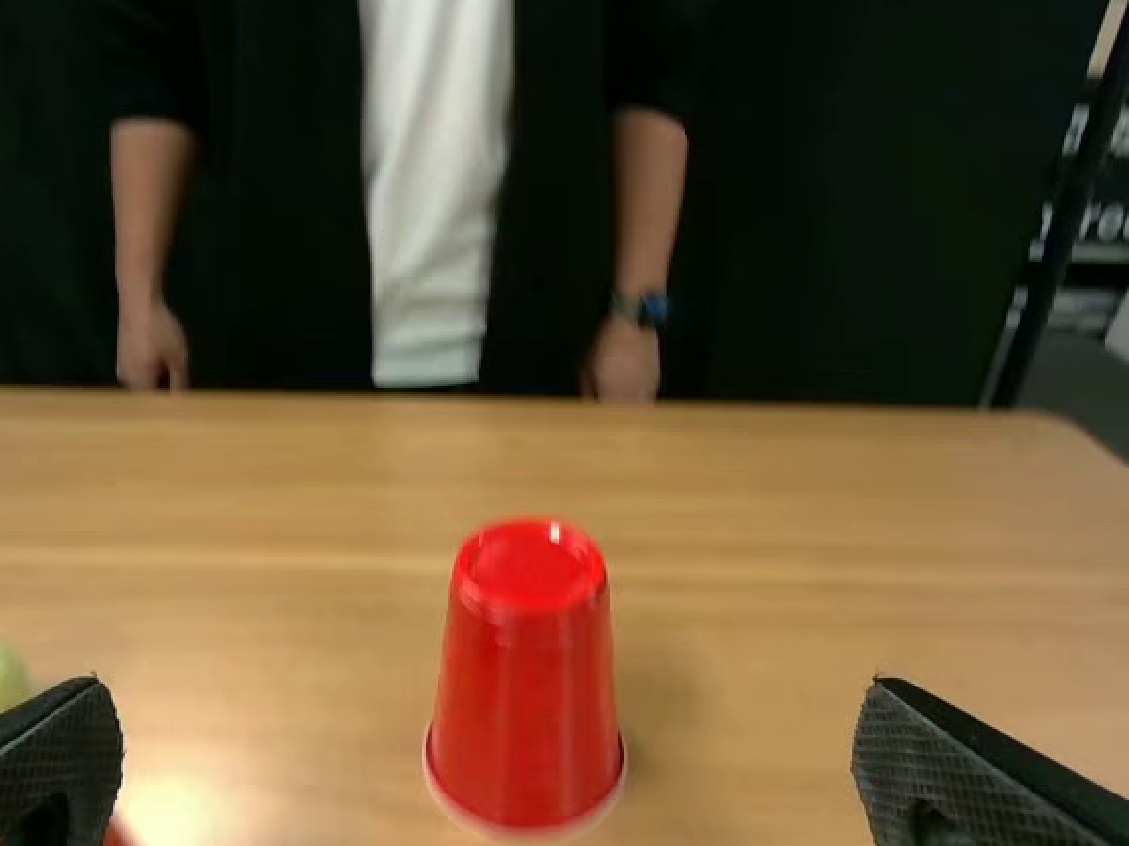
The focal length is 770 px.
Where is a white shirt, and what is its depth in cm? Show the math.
Location: (436, 14)
Edges: (365, 173), (502, 173)
Size in pixels = 502 − 365 = 137 px
Actual size ≈ 11.7 cm
Distance from the camera = focal length × actual size / size in pixels = 770 × 11.7 / 137 = 65.8 cm
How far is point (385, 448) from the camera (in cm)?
62.0
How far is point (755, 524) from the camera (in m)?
0.528
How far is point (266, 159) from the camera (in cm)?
64.7
